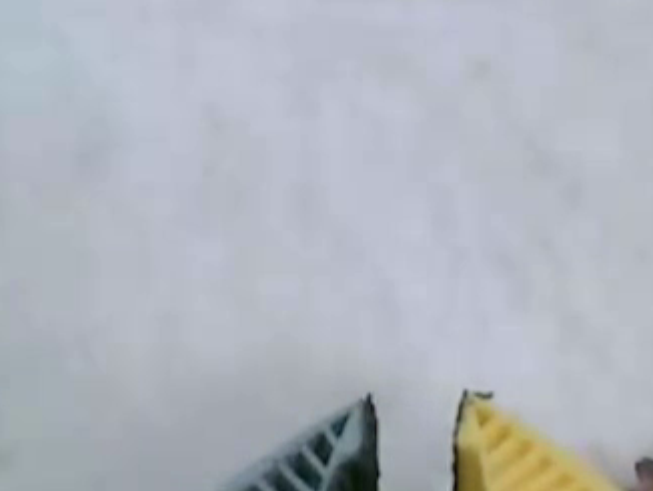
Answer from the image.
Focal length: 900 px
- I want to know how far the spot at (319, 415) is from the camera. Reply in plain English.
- In camera coordinates, the spot at (319, 415) has a depth of 16.9 centimetres.
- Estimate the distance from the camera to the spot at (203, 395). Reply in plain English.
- The camera is separated from the spot at (203, 395) by 17.5 centimetres.
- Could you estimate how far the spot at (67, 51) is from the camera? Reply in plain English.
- The spot at (67, 51) appears at a camera distance of 20.8 centimetres.
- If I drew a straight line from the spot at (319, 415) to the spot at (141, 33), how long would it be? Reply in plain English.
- Between the spot at (319, 415) and the spot at (141, 33), the distance is 9.5 centimetres.
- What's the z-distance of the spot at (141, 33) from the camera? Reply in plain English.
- The depth of the spot at (141, 33) is 20.6 centimetres.
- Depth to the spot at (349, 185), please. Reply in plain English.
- The spot at (349, 185) is at a depth of 18.3 centimetres.
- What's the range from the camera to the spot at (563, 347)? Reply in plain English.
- The range from the camera to the spot at (563, 347) is 16.2 centimetres.
